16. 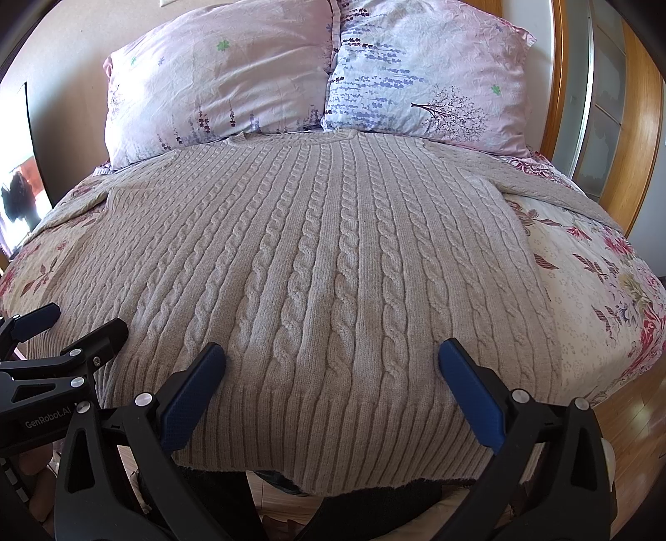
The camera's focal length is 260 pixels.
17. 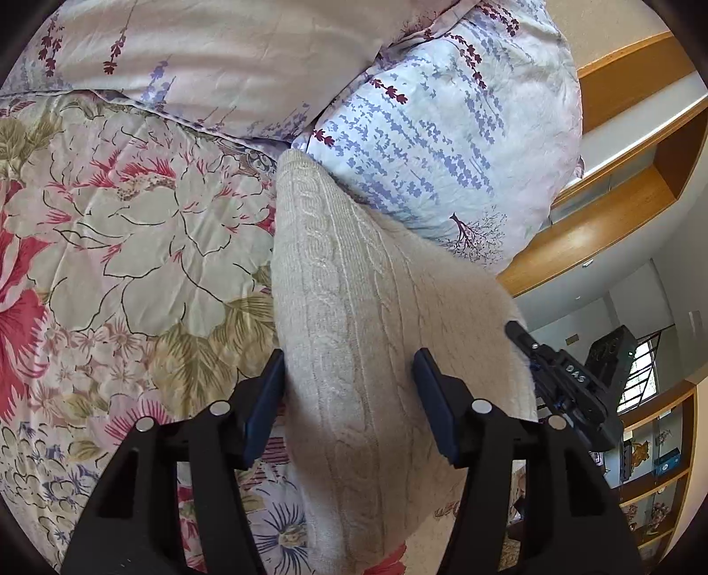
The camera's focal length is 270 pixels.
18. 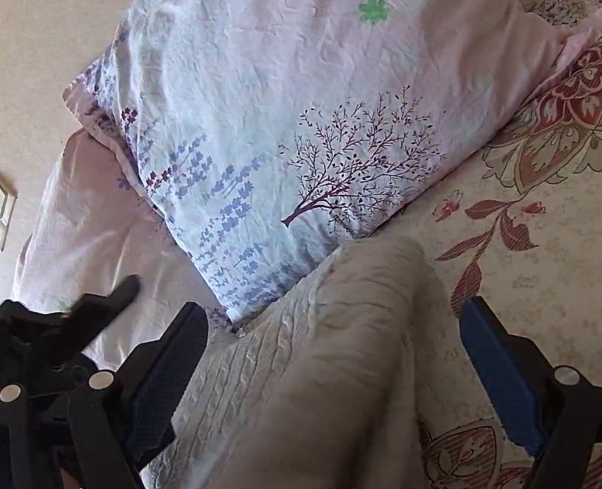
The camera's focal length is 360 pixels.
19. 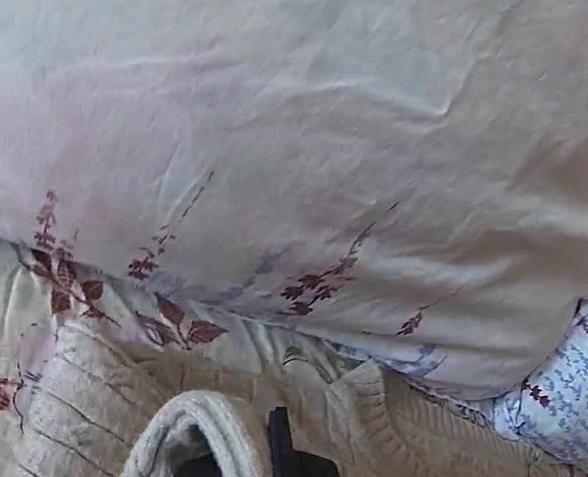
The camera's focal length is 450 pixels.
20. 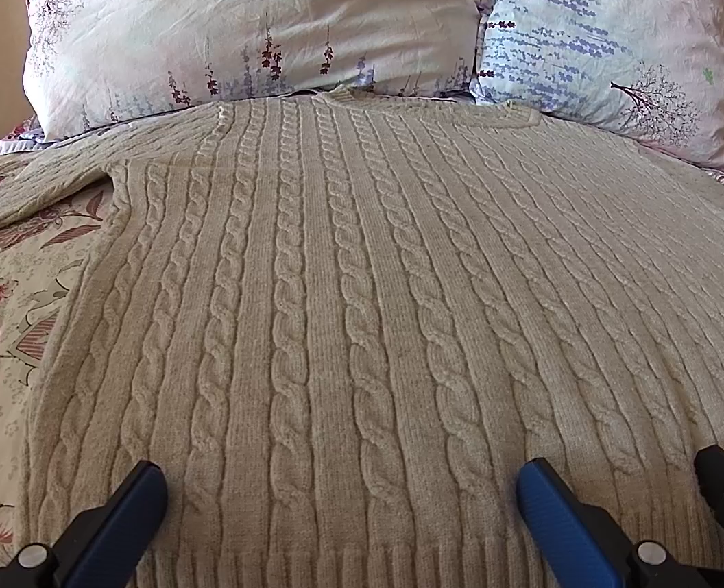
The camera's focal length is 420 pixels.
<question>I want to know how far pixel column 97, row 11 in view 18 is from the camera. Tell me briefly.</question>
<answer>Pixel column 97, row 11 in view 18 sits about 0.359 m away.</answer>
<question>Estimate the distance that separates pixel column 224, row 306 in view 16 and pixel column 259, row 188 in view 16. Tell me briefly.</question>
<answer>0.147 m</answer>
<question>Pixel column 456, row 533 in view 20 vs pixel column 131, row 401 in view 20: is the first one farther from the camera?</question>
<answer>no</answer>
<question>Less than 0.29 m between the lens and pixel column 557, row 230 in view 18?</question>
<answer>yes</answer>
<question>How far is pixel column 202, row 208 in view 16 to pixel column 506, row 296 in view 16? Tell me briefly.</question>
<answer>My estimate is 0.245 m.</answer>
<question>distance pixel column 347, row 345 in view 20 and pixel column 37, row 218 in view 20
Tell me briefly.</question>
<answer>Around 0.266 m, point to point.</answer>
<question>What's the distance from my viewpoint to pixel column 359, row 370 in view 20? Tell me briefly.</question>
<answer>Around 0.132 m.</answer>
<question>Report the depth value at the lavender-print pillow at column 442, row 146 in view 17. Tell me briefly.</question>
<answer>Close to 0.205 m.</answer>
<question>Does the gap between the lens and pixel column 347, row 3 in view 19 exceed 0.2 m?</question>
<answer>no</answer>
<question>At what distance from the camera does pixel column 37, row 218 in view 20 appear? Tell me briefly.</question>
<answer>Approximately 0.241 m.</answer>
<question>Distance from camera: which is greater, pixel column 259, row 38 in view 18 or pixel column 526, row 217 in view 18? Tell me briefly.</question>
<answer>Pixel column 259, row 38 in view 18, I'd say.</answer>
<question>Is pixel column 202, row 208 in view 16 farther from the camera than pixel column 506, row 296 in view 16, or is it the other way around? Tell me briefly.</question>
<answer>That's pixel column 202, row 208 in view 16.</answer>
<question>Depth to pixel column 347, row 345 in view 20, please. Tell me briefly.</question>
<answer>0.140 m from the camera.</answer>
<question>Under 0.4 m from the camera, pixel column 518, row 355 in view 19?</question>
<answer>yes</answer>
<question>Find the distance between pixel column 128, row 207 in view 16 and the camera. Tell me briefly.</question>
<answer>The depth is 0.234 m.</answer>
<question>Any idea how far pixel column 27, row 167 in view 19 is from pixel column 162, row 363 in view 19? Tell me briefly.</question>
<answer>That's roughly 0.086 m.</answer>
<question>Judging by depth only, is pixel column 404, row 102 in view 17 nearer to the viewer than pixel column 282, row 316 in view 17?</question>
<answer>no</answer>
